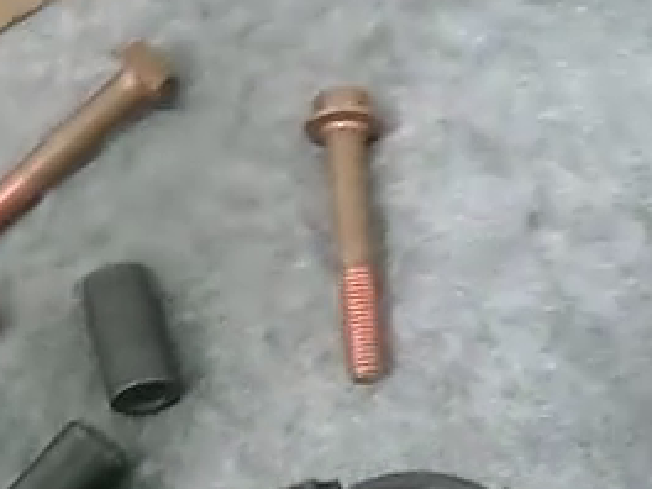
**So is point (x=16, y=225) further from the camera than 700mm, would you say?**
no

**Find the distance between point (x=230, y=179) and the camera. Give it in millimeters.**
293mm

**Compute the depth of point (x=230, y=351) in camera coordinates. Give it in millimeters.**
272mm

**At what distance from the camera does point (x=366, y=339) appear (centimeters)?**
25.5cm

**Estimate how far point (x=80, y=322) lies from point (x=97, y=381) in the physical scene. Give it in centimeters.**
1.7cm

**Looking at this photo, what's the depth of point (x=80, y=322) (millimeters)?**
288mm

